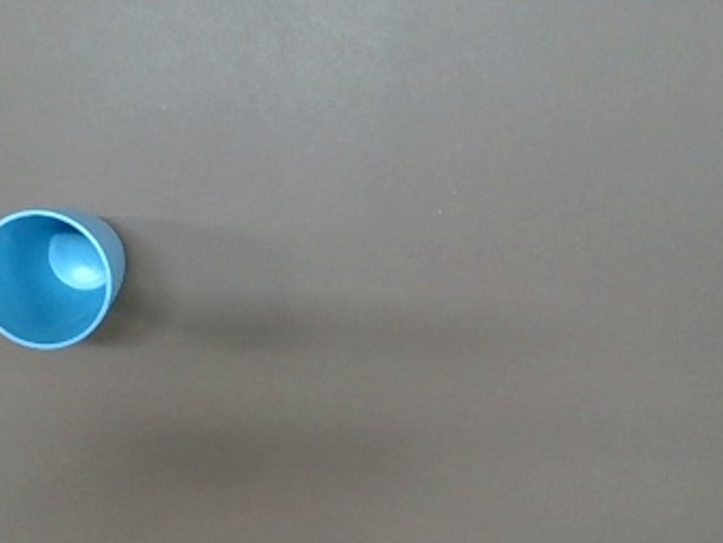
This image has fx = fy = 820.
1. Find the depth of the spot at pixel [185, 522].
0.58 m from the camera.
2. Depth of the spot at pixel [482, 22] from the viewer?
Roughly 0.54 m from the viewpoint.
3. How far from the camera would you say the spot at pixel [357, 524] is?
Its depth is about 0.59 m.
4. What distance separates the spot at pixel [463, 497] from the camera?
About 0.60 m.
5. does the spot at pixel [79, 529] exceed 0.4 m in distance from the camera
yes
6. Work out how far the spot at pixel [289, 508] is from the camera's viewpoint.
Approximately 0.58 m.
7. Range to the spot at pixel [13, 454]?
It's roughly 0.56 m from the lens.
